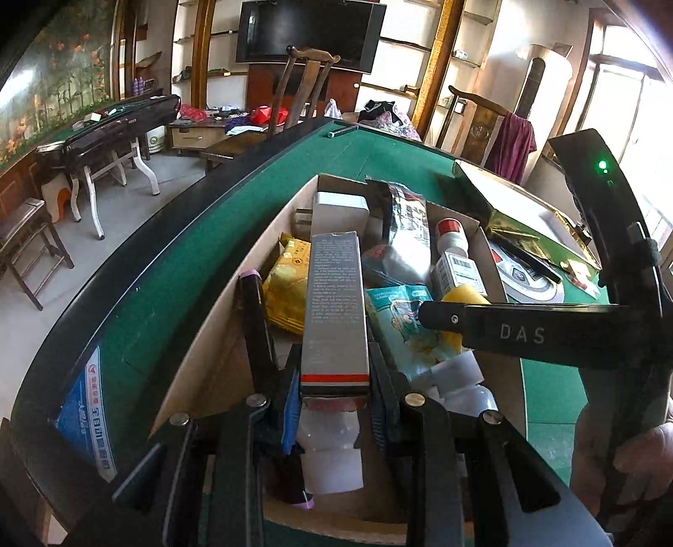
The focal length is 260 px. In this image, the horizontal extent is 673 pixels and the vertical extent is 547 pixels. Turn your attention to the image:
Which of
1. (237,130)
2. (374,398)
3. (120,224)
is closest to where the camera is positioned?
(374,398)

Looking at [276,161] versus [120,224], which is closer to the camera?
[276,161]

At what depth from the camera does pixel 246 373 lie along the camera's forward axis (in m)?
0.151

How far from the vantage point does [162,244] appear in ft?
0.682

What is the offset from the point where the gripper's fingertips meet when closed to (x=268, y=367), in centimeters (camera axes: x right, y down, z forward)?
(-3.6, 1.0, 0.0)

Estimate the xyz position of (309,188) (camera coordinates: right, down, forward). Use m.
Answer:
(-0.028, -0.101, 0.262)

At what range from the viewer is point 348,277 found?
12.7cm

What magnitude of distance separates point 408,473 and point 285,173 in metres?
0.377

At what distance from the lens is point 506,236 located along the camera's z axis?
336mm

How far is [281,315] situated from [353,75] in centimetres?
232.9

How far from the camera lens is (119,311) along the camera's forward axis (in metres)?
0.159

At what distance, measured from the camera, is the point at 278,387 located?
8.4 cm

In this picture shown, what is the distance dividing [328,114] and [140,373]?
1999mm

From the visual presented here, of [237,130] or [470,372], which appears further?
[237,130]

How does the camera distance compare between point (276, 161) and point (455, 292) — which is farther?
point (276, 161)

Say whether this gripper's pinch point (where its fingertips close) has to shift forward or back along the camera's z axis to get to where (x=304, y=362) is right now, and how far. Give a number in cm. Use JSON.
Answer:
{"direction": "back", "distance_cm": 3.1}

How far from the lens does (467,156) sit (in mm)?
1120

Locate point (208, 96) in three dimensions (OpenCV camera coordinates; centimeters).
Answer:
(-134.8, -197.2, 196.1)

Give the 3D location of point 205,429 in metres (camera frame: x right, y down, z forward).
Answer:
(-0.041, 0.046, 0.065)

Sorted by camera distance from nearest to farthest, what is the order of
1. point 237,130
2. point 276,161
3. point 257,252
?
1. point 257,252
2. point 276,161
3. point 237,130

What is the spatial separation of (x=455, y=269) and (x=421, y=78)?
2.245 m

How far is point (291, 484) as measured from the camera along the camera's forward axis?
0.099 meters

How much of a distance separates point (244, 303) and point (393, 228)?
0.128 meters

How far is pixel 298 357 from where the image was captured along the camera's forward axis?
0.339 ft

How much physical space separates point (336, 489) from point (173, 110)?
1.911 metres

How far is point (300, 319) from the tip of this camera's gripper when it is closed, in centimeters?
4.5

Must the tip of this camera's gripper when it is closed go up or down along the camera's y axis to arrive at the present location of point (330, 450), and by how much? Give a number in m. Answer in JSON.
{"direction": "down", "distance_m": 0.043}
